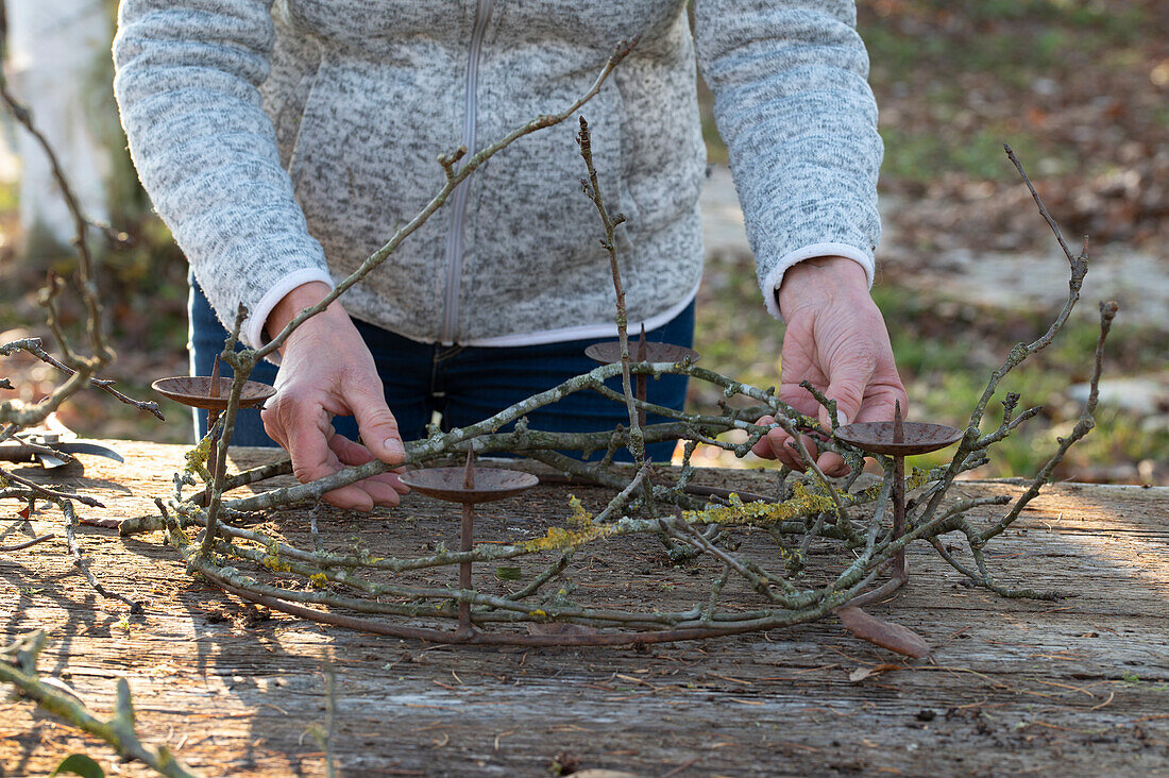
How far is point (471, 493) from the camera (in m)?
1.918
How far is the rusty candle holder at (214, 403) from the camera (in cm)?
210.7
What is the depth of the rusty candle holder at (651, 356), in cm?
223.6
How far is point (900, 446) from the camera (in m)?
2.018
